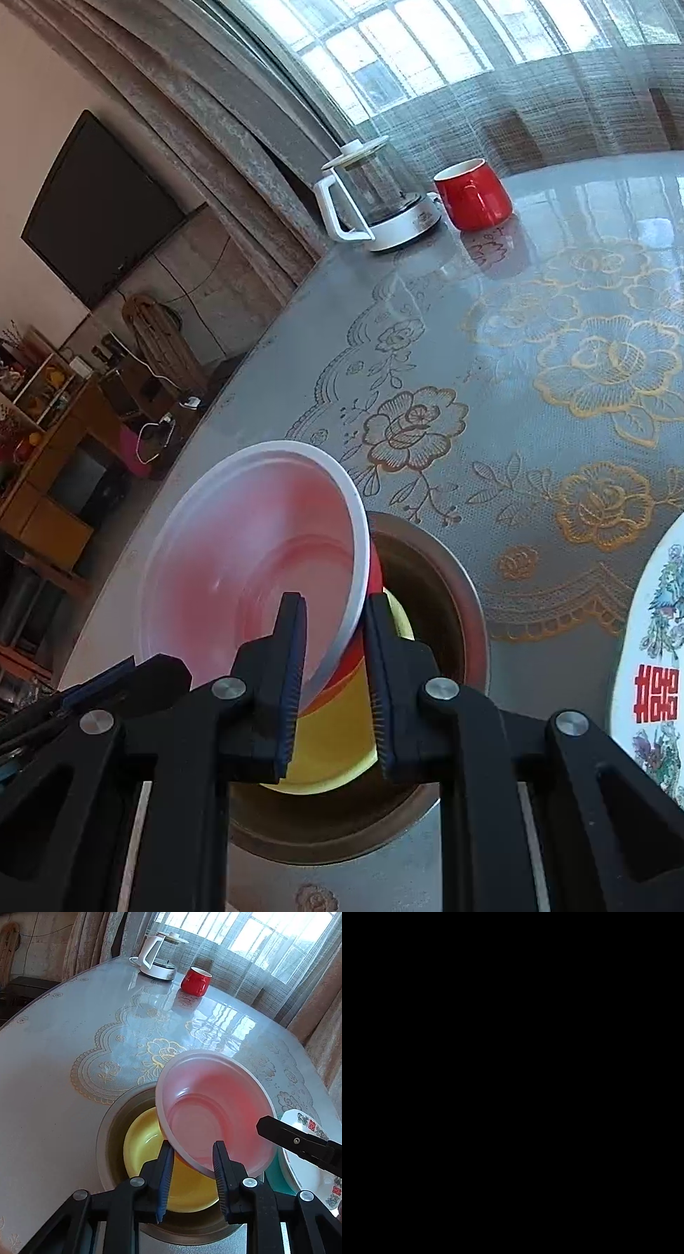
more distant of the teal dish located at (274, 1170) / the red cup located at (196, 980) ... The red cup.
depth gap the patterned plate located at (306, 1176) vs the metal basin located at (111, 1115) ... 6.2 cm.
distance camera to the yellow bowl located at (148, 1142) ... 18.8 cm.
camera range to the point at (231, 961) ... 88.4 cm.
Euclidean the red cup located at (196, 980)–the point at (231, 961) ... 56.1 cm.
